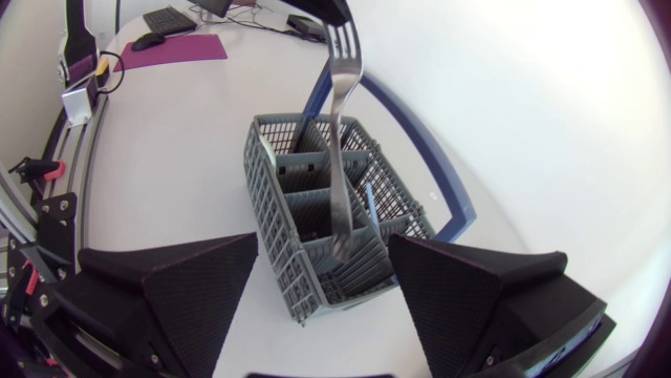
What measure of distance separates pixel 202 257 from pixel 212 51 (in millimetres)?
734

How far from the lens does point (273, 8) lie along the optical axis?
1.263 metres

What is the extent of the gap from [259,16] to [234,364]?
1.402 meters

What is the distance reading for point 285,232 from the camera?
193 millimetres

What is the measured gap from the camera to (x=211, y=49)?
59.9 cm

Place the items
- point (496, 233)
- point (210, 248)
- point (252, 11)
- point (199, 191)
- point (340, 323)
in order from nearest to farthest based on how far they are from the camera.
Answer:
1. point (210, 248)
2. point (340, 323)
3. point (199, 191)
4. point (496, 233)
5. point (252, 11)

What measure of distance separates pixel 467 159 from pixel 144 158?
2.669 feet

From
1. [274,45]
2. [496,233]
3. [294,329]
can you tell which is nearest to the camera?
[294,329]

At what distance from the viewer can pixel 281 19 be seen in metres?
1.104

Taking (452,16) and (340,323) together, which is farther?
(452,16)

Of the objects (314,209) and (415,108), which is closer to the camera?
(314,209)

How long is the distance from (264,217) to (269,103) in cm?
33.4

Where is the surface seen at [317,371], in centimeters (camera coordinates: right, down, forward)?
(-1.0, 21.6, 20.1)

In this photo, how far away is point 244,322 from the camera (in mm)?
215

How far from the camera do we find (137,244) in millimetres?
218

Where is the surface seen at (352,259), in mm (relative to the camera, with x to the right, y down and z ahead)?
(28, 86, 238)

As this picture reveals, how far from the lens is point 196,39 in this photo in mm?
631

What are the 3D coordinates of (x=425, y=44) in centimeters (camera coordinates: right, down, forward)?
(33.9, -45.2, 67.4)

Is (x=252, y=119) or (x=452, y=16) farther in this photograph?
(x=452, y=16)

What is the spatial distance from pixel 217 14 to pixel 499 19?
96.8 cm

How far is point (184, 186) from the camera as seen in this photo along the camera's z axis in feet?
0.976

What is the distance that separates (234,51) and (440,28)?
671 millimetres

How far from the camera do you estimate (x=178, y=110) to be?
0.390 meters
